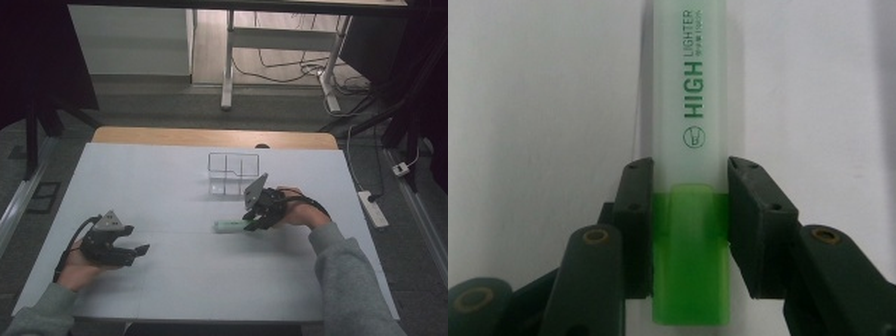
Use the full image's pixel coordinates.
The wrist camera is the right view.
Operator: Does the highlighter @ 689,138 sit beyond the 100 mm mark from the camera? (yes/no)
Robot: no
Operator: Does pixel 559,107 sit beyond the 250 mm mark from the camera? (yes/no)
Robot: no
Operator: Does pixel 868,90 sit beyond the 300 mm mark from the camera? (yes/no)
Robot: no
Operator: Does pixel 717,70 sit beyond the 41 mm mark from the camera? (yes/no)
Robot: yes
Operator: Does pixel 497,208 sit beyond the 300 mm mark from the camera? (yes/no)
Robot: no
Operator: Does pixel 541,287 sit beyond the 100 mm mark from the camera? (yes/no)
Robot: no
